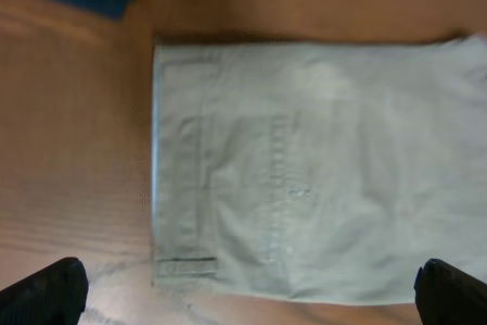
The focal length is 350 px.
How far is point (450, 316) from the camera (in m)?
0.082
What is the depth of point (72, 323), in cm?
8.9
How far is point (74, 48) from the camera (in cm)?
29.9
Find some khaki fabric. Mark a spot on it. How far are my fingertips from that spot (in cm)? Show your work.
Where the fingertips would meet: at (250, 278), depth: about 9.5 cm
Khaki fabric: at (358, 160), depth: about 37.3 cm
Forward = object depth - fingertip depth = 37.3 - 9.5 = 27.8 cm
Right of the fingertips: about 11.2 cm
Down from the fingertips: about -2.7 cm
Straight-line distance = sqrt(forward^2 + right^2 + down^2) = sqrt(27.8^2 + 11.2^2 + (-2.7)^2) = 30.1 cm
